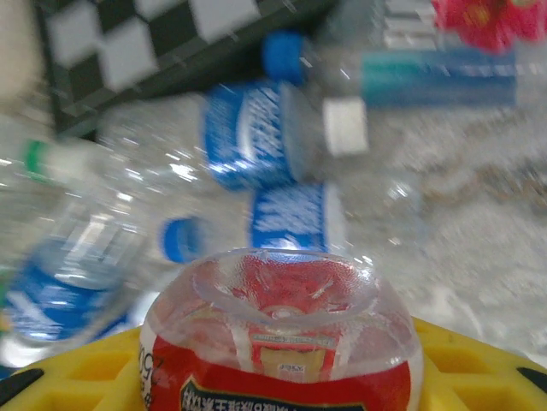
Is it untrue that the blue cap @ [282, 47] is not left of the pictured label @ [46, 308]?
A: yes
B: no
B
If a reach ended at the pictured label @ [46, 308] instead of the blue cap @ [282, 47], which way must the arm go to fix it, right or left?
A: right
B: left
A
Scanning this photo from top to bottom, which of the blue label @ [244, 116] or the blue cap @ [282, 47] do you reach last?
A: the blue label
B: the blue cap
A
